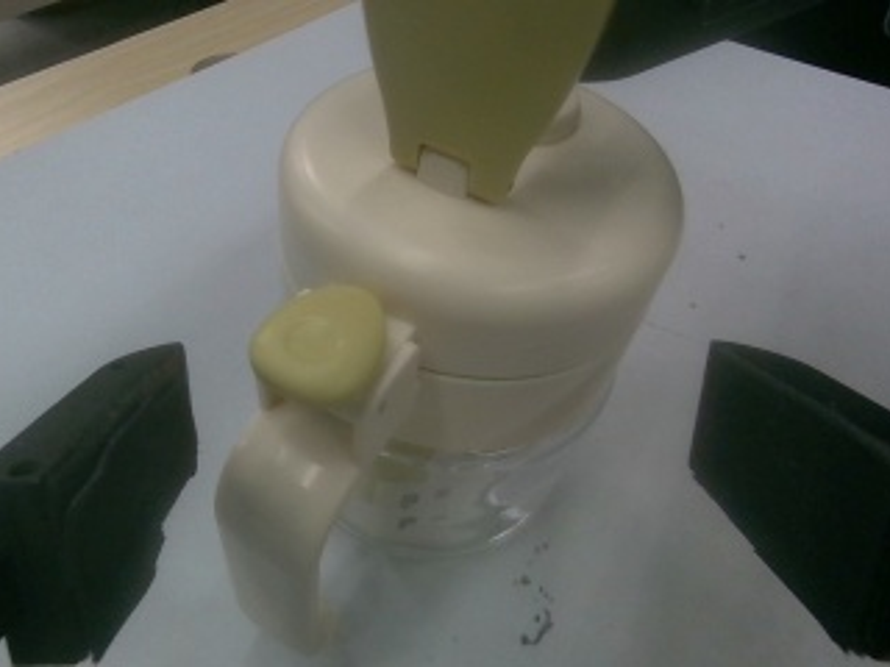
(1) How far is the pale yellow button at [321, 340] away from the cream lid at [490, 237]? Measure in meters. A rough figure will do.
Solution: 0.03 meters
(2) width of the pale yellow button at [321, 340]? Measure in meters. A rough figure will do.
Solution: 0.02 meters
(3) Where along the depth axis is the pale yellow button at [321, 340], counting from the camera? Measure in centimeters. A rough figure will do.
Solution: 9 centimeters
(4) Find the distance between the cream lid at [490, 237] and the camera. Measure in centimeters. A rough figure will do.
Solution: 10 centimeters
